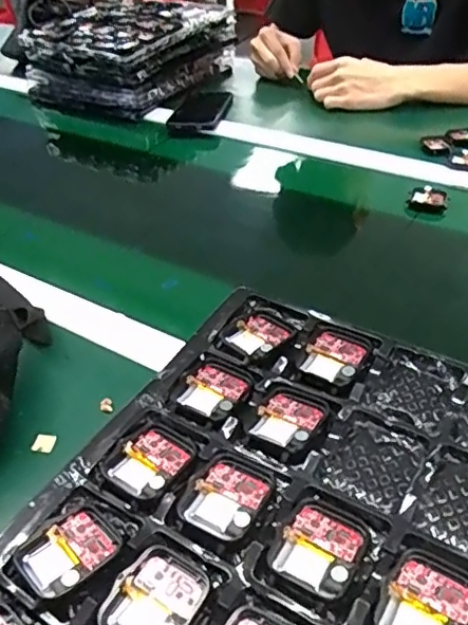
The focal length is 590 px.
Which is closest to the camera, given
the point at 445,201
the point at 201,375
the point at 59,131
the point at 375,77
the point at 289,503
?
the point at 289,503

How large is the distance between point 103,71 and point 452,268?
646 mm

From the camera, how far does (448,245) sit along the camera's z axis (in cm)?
59.6

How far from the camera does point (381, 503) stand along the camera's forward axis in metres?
0.285

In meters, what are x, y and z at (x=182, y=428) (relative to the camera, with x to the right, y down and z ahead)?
(-0.028, 0.064, 0.325)

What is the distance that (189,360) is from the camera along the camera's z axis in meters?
0.365

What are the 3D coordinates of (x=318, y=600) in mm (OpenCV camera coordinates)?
(36, 121, 248)

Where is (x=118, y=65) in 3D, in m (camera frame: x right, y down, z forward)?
(-0.178, -0.382, 0.923)

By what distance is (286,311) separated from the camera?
1.307 feet

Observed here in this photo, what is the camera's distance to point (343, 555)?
26.4 cm

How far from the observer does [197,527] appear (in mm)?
278

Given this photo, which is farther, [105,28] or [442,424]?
[105,28]

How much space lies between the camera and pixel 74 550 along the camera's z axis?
0.897 ft

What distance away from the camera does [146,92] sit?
960mm

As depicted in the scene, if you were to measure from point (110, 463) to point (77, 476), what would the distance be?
17 millimetres

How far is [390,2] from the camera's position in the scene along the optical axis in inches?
46.12

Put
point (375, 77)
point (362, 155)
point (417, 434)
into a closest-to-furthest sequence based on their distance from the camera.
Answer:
point (417, 434), point (362, 155), point (375, 77)

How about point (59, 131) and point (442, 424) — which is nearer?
point (442, 424)

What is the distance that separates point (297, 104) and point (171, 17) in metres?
0.267

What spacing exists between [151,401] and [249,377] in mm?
60

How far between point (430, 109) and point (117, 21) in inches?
21.67

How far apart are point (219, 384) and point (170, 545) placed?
0.335 feet
